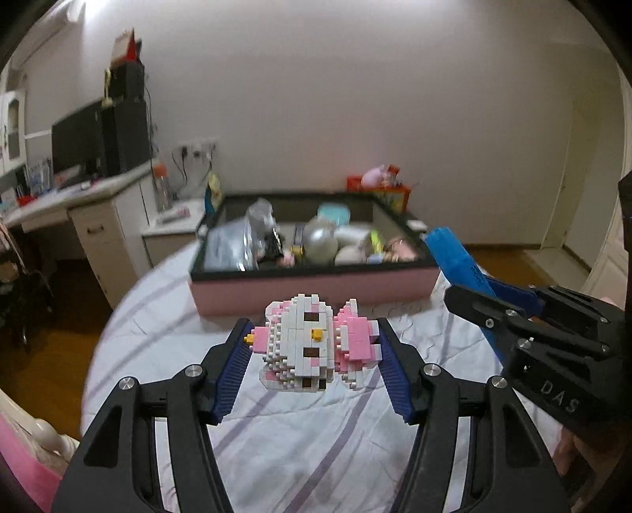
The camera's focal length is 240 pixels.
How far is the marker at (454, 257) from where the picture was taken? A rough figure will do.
13 centimetres

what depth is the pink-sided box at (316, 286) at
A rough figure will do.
24 centimetres

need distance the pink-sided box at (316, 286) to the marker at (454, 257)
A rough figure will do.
14 centimetres

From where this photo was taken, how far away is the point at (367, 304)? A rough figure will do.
26 centimetres

